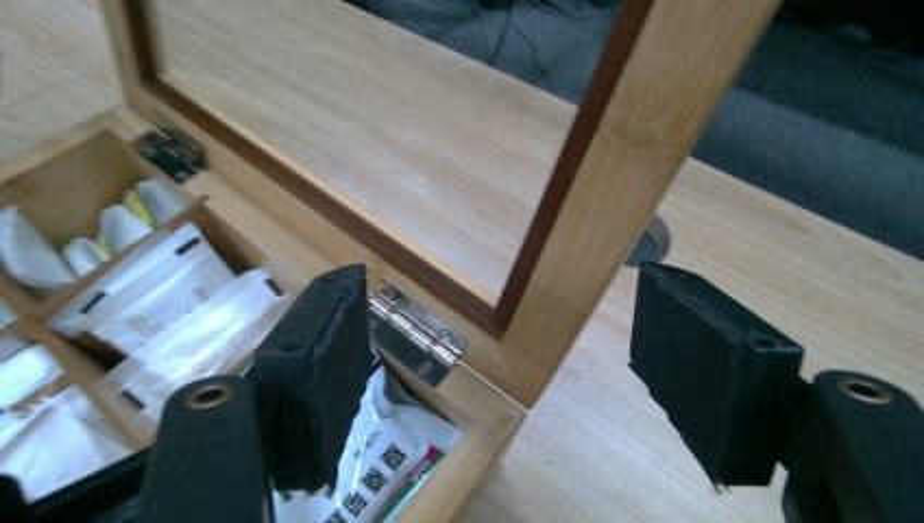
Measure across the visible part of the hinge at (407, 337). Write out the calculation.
Physical span ≈ 1.8 cm
Edge pixels: (395, 356), (427, 311)
Apparent span = √((427 - 395)² + (356 - 311)²) = 55 px
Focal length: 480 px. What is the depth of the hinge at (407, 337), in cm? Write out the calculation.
Depth = focal length · physical span / apparent span = 480 · 1.8 / 55 = 15.7 cm
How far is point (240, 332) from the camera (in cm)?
19.2
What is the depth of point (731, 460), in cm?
7.2
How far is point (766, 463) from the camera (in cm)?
7.2
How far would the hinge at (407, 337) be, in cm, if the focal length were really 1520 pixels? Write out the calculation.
Depth = focal length · physical span / apparent span = 1520 · 1.8 / 55 = 49.7 cm
